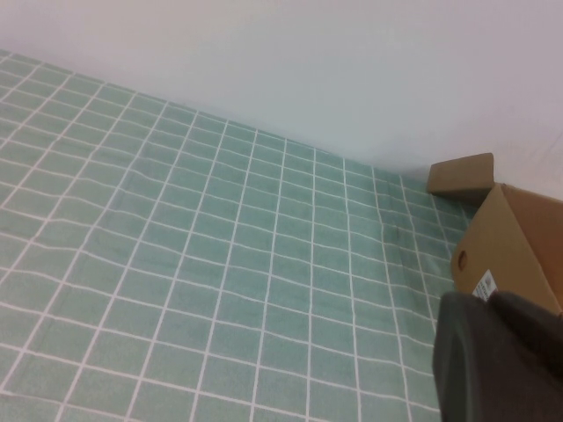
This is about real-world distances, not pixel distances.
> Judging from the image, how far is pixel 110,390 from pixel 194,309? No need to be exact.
Approximately 114mm.
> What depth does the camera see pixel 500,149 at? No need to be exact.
Approximately 807mm.
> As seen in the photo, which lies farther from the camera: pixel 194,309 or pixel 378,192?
Pixel 378,192.
